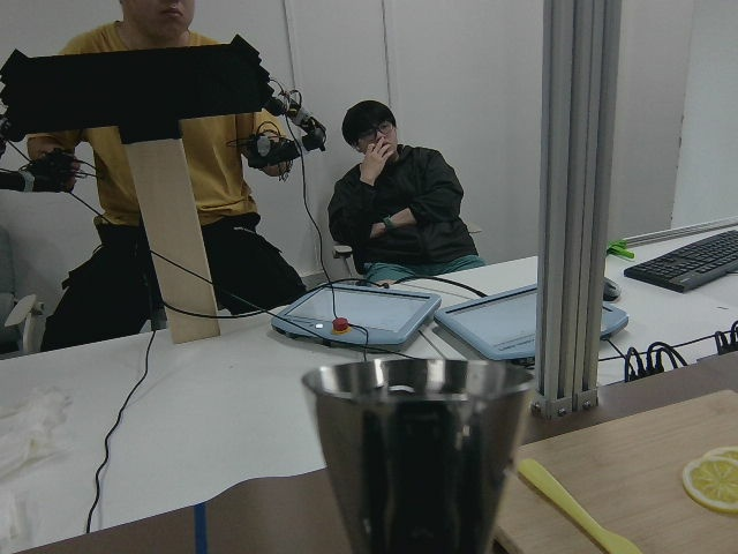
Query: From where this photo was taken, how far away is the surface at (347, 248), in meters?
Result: About 1.995 m.
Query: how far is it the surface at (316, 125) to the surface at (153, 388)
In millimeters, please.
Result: About 593 mm.
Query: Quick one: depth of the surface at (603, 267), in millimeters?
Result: About 533 mm.
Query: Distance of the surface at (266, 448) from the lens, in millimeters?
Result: About 740 mm.
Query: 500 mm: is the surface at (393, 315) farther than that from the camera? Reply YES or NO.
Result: YES.
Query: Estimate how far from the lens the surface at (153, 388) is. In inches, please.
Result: About 36.2 in.
